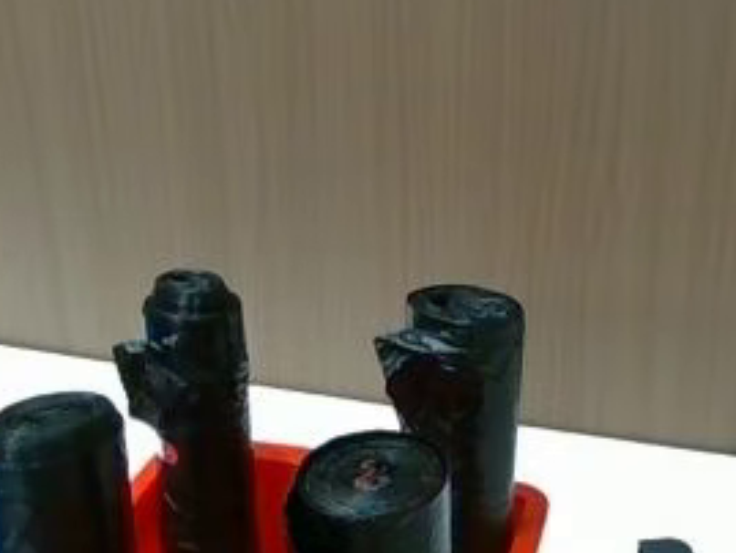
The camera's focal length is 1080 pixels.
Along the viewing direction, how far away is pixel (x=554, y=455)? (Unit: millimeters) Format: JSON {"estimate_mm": 621}
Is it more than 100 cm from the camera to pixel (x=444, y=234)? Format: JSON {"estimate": false}
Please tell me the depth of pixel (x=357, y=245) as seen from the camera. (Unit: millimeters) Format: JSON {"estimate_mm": 642}
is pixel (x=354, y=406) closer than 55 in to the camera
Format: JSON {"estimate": true}
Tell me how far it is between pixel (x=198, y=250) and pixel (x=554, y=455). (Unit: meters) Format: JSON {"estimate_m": 0.25}
